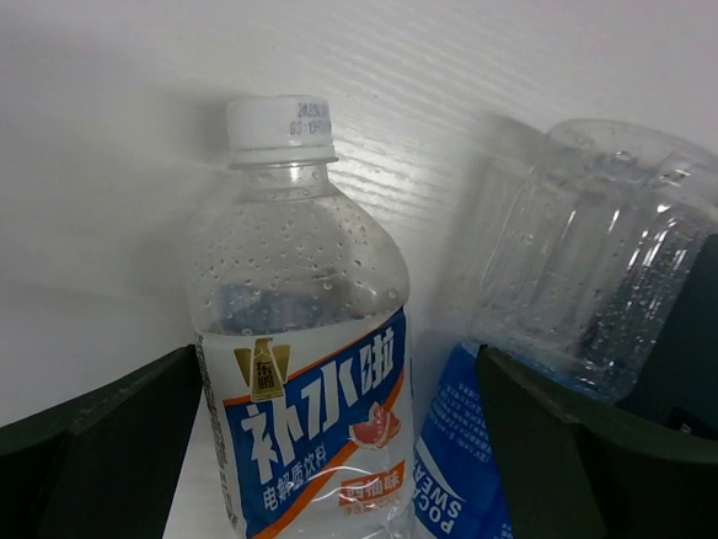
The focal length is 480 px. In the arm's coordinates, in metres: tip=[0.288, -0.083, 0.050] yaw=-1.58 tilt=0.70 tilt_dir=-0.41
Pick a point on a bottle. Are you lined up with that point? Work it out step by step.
Bottle: pixel (300, 279)
Where the gripper would land if it went straight down: (336, 356)
Offset right in the picture: about -0.013 m
Offset up in the picture: about 0.028 m
Picture right, in the arm's axes = (cos(yaw), sin(yaw)) = (cos(-1.58), sin(-1.58)) = (-0.009, -1.000)
Picture up, in the arm's axes = (-sin(yaw), cos(yaw)) = (1.000, -0.009)
Move = offset right * picture right + offset up * picture up = -0.013 * (-0.009, -1.000) + 0.028 * (1.000, -0.009) = (0.028, 0.013) m
Target = tip + move = (0.288, -0.083) + (0.028, 0.013) = (0.316, -0.070) m
Length of the move = sqrt(0.028^2 + 0.013^2) = 0.031 m
Lined up (within 0.02 m)? 0.031 >= 0.02, so no
